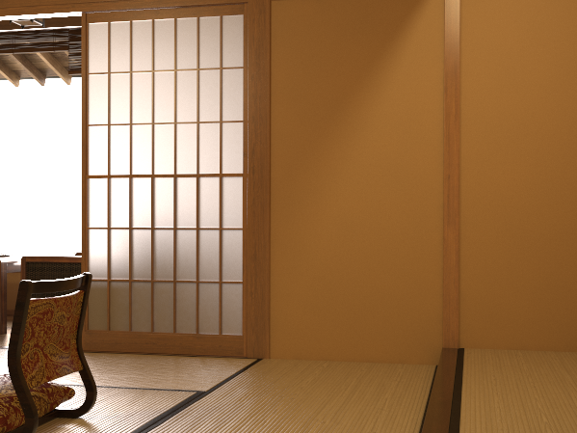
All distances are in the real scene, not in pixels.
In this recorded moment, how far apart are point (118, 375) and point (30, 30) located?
3764mm

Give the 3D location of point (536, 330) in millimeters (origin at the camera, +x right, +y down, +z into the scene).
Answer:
(1252, 576, 4337)

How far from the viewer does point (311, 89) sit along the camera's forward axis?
4593mm

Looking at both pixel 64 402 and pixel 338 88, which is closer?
pixel 64 402

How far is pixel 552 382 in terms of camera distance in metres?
3.46

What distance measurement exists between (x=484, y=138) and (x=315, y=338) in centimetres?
137

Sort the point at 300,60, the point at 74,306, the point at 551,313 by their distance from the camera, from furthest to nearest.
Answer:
the point at 300,60, the point at 551,313, the point at 74,306

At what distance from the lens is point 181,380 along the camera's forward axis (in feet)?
13.0

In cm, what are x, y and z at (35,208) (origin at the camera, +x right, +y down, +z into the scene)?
(-400, -12, 1342)

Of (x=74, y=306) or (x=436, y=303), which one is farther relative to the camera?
(x=436, y=303)

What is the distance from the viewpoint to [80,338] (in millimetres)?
3177

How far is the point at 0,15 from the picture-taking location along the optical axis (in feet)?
16.3

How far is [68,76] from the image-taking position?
854cm

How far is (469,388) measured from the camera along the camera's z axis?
131 inches

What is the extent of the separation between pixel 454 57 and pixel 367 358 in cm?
163

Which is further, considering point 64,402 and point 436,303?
point 436,303

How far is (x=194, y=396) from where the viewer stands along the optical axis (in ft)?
11.8

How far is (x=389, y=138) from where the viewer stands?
450 centimetres

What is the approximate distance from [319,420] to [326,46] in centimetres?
219

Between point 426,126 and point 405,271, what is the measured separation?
76 cm

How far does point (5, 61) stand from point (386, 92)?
5.17m

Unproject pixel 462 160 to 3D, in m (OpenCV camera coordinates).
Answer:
(0.90, -0.29, 4.42)

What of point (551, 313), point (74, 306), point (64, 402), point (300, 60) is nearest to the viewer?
point (74, 306)
